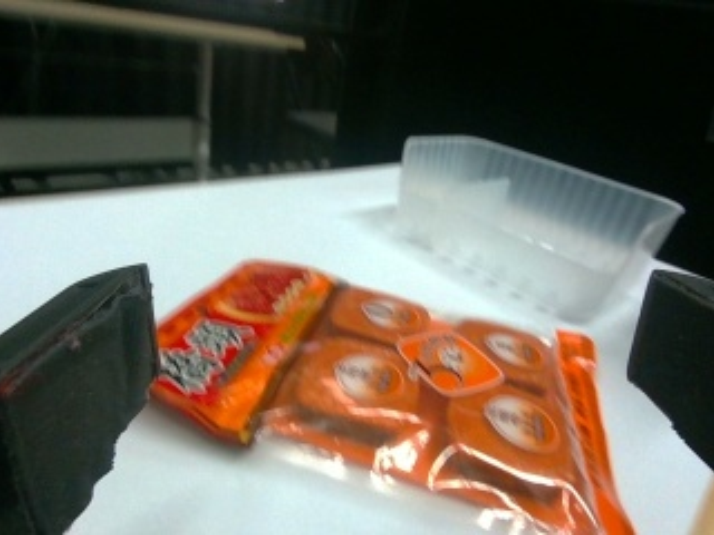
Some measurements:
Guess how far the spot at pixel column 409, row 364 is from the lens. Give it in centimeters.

approximately 27.0 cm

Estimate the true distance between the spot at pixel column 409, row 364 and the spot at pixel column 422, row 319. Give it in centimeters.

approximately 5.2 cm

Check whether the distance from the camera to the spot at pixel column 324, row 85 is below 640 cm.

yep

